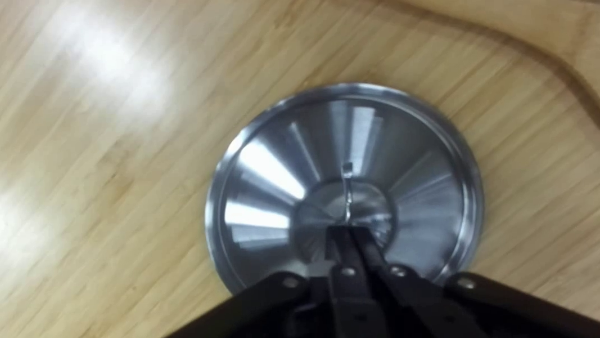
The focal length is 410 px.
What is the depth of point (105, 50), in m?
0.16
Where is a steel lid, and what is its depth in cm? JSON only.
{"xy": [351, 130], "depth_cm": 16.6}
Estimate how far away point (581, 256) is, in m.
0.19
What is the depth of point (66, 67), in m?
0.16
